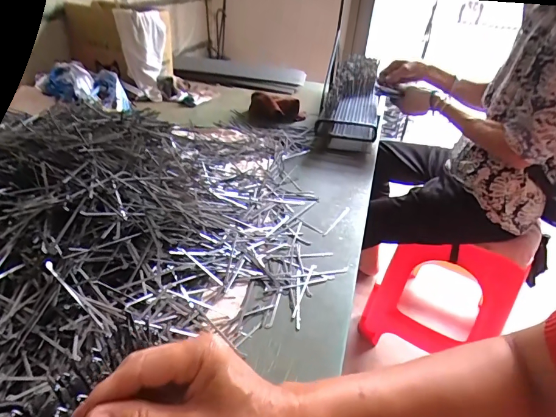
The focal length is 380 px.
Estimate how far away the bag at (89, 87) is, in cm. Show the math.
Edges: (35, 83), (130, 102)
Actual size: about 28.6 cm
Size in pixels = sqrt((130 - 35)^2 + (102 - 83)^2) = 97 px
Depth = focal length * actual size / size in pixels = 380 * 28.6 / 97 = 112.0 cm
